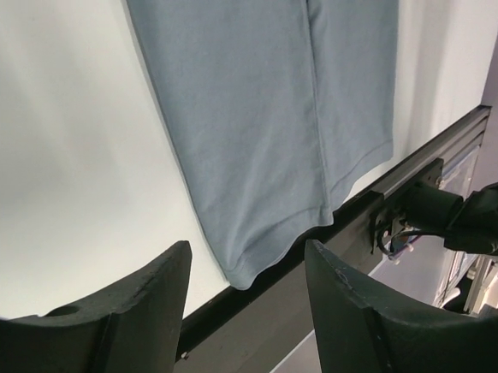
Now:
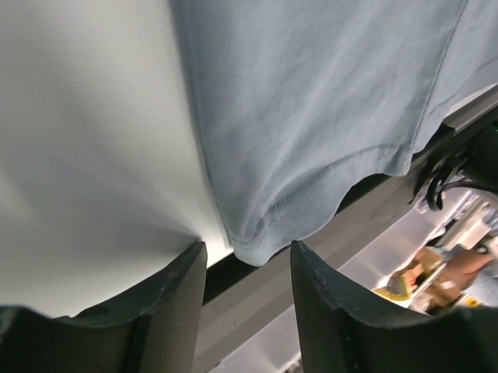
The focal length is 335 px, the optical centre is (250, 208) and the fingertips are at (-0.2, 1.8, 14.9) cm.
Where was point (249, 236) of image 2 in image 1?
[233, 265]
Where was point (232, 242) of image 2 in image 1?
[226, 274]
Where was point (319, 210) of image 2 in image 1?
[274, 248]
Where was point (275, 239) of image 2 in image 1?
[250, 269]
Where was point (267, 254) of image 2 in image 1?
[248, 279]
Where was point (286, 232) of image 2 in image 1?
[256, 264]
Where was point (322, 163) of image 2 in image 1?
[271, 223]
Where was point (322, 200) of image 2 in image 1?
[275, 243]
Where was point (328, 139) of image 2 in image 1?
[266, 208]
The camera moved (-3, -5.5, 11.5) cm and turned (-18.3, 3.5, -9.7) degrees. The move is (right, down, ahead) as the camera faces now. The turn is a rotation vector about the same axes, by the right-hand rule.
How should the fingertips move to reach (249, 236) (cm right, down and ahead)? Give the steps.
Match in image 1: (233, 265)
Lens distortion: small
Without the rotation = (233, 265) rotated by (18.3, -3.5, 9.7) degrees = (212, 152)
Shift in y = 152 - 236 = -84 px
Pixels from centre = 152 - 208 = -56 px
Depth = (focal length × move down - pixels from centre × move ahead) / shift = (335 × (-5.5) - (-56) × 11.5) / (-84) = (-1842.5 - (-644)) / (-84) = -1198.5 / (-84) = 14.3 cm
Right of the camera = (x - centre x) × depth / focal length = (249 - 250) × 14.3 / 335 = 0.0 cm
Down from the camera = (y - centre y) × depth / focal length = (236 - 208) × 14.3 / 335 = 1.2 cm
Offset = (right, down, depth) - fingertips = (0.0, 1.2, 14.3) - (-0.2, 1.8, 14.9) = (0.2, -0.6, -0.6) cm
If I closed now, would that point be between the fingertips? yes
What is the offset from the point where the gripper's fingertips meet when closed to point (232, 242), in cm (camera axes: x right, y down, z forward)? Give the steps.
Match in image 1: (226, 274)
Lens distortion: small
Without the rotation = (226, 274) rotated by (18.3, -3.5, 9.7) degrees = (204, 160)
Shift in y = 160 - 242 = -82 px
Pixels from centre = 160 - 208 = -48 px
Depth = (focal length × move down - pixels from centre × move ahead) / shift = (335 × (-5.5) - (-48) × 11.5) / (-82) = (-1842.5 - (-552)) / (-82) = -1290.5 / (-82) = 15.7 cm
Right of the camera = (x - centre x) × depth / focal length = (232 - 250) × 15.7 / 335 = -0.8 cm
Down from the camera = (y - centre y) × depth / focal length = (242 - 208) × 15.7 / 335 = 1.6 cm
Offset = (right, down, depth) - fingertips = (-0.8, 1.6, 15.7) - (-0.2, 1.8, 14.9) = (-0.6, -0.2, 0.8) cm
If I closed now, would that point be between the fingertips? maybe
